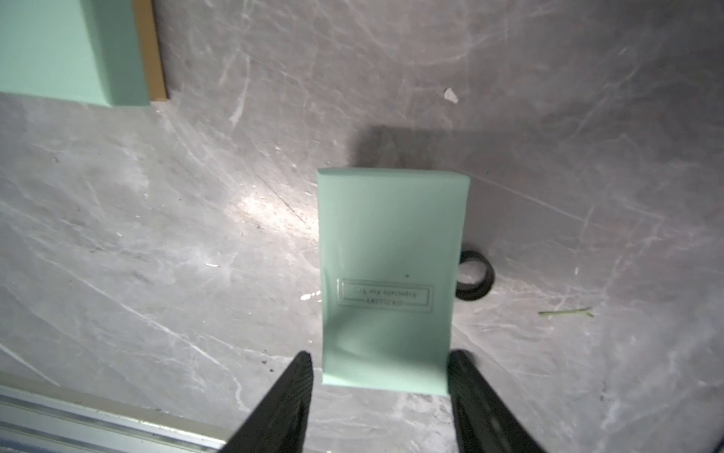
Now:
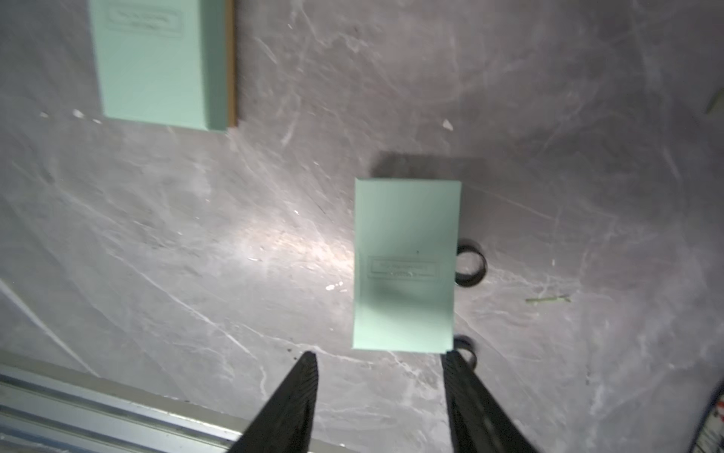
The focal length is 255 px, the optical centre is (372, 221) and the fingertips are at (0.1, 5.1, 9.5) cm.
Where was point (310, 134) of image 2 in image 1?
[267, 109]
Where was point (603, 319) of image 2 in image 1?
[629, 334]
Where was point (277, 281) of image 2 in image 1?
[243, 290]
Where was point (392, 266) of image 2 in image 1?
[370, 292]
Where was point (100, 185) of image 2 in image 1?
[11, 176]
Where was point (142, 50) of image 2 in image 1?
out of view
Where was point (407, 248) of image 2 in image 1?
[391, 269]
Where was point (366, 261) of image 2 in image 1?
[335, 284]
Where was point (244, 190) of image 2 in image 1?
[189, 182]
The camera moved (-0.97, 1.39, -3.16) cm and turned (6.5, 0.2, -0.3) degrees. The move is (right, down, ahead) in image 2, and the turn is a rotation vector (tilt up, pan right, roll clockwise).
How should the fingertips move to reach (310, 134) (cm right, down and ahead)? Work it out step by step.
In image 1: (267, 109)
Lens distortion: small
With the camera's turn undone = (267, 109) rotated by (-6.5, -0.2, 0.3) degrees = (271, 141)
Parallax in x = 271 - 310 = -39 px
Pixels from centre = 271 - 372 = -101 px
Depth = (focal length × move right - pixels from centre × move ahead) / parallax = (255 × (-0.97) - (-101) × (-3.16)) / (-39) = (-247.35 - 319.16) / (-39) = -566.51 / (-39) = 14.5 cm
Right of the camera ≈ -3.5 cm
Down from the camera ≈ -4.6 cm
From the fingertips = (right, down, depth) - fingertips = (-3.5, -4.6, 14.5) - (0.1, 5.1, 9.5) = (-3.6, -9.7, 5.0) cm
Between the fingers? no
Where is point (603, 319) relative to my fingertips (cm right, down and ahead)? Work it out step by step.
In image 1: (629, 334)
Lens distortion: small
With the camera's turn undone = (629, 334) rotated by (-6.5, -0.2, 0.3) degrees = (642, 372)
Parallax in y = 372 - 319 = 53 px
Pixels from centre = 372 - 221 = 151 px
Depth = (focal length × move down - pixels from centre × move ahead) / parallax = (255 × 1.39 - 151 × (-3.16)) / 53 = (354.45 - (-477.16)) / 53 = 831.61 / 53 = 15.7 cm
Right of the camera ≈ 14.2 cm
Down from the camera ≈ 5.7 cm
From the fingertips = (right, down, depth) - fingertips = (14.2, 5.7, 15.7) - (0.1, 5.1, 9.5) = (14.1, 0.6, 6.2) cm
Between the fingers? no
